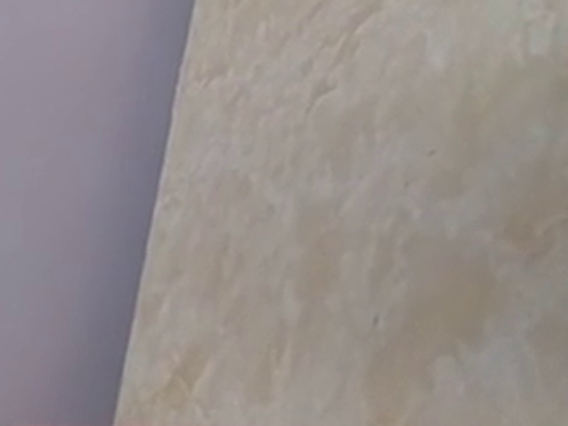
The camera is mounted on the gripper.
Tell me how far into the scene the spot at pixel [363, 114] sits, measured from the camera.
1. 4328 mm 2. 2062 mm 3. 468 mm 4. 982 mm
3
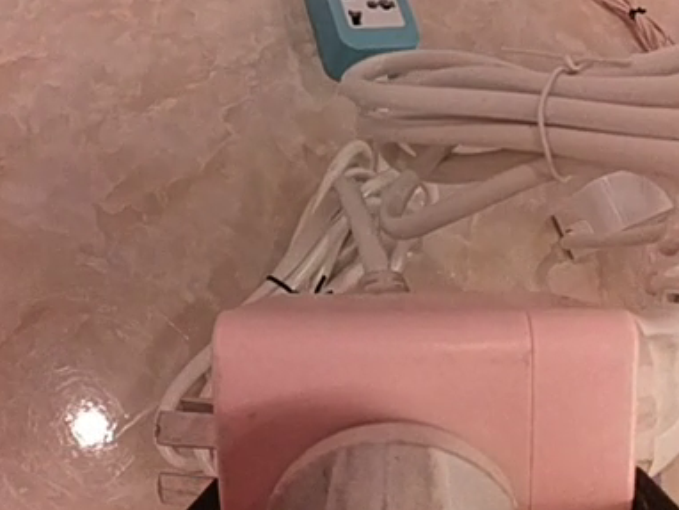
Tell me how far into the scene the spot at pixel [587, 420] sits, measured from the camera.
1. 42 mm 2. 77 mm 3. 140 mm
2
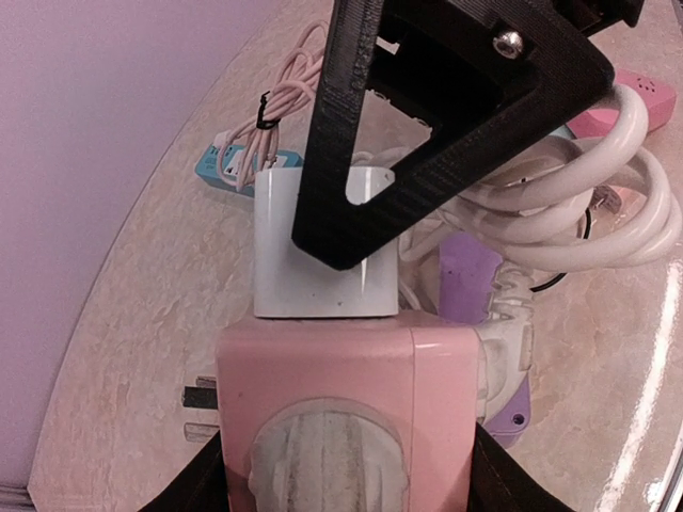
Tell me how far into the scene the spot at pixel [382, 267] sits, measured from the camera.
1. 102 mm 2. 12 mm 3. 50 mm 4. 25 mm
1
